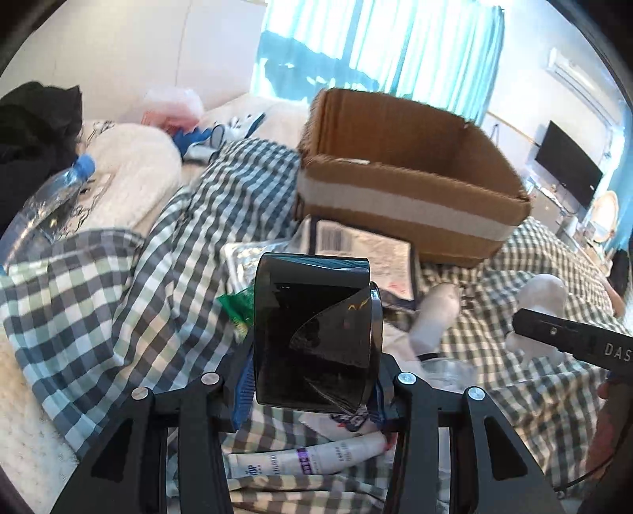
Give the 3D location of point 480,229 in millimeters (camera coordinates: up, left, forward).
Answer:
(44, -189, 218)

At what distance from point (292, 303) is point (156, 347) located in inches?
4.37

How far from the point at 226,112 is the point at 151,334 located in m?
0.65

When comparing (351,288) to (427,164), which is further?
(427,164)

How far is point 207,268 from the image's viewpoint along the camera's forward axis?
222mm

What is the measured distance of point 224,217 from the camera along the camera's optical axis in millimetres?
270

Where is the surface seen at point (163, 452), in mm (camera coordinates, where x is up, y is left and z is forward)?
(-59, 47, 51)

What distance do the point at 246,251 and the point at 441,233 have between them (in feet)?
0.69

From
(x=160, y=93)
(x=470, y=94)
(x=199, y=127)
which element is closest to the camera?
(x=160, y=93)

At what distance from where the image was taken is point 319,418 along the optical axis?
6.23 inches

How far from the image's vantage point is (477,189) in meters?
0.18

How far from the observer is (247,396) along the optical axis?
0.259ft

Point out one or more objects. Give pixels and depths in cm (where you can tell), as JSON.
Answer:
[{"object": "white tube", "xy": [313, 459], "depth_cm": 13.5}, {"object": "glossy black roll", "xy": [315, 332], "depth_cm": 8.8}, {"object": "open cardboard box", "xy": [400, 178], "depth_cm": 19.1}, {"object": "plastic bottle", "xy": [52, 197]}]

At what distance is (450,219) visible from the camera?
21.6cm

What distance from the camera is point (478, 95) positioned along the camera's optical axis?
1226 millimetres

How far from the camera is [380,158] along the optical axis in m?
0.39

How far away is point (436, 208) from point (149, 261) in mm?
254

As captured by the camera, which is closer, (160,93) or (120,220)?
(120,220)
